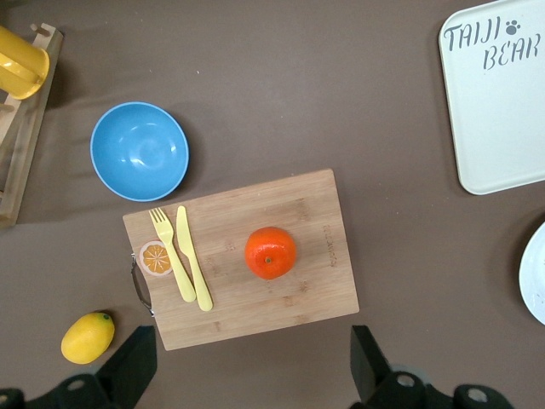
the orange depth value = 46 cm
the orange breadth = 7 cm
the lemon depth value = 51 cm
